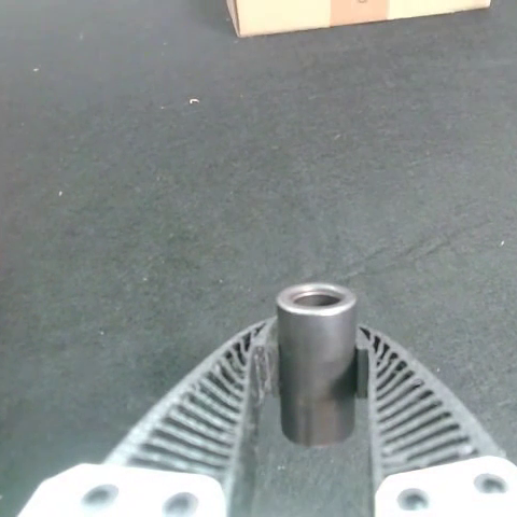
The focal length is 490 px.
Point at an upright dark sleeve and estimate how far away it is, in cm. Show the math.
Location: (316, 366)
Endpoints: (315, 283), (321, 444)
Apparent size = sqrt((321 - 315)^2 + (444 - 283)^2) = 161 px
Physical size: about 4.0 cm
Depth = focal length * physical size / apparent size = 490 * 4.0 / 161 = 12.2 cm
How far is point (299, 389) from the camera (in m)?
0.119
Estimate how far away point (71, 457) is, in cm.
17.3
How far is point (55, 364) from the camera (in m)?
0.192
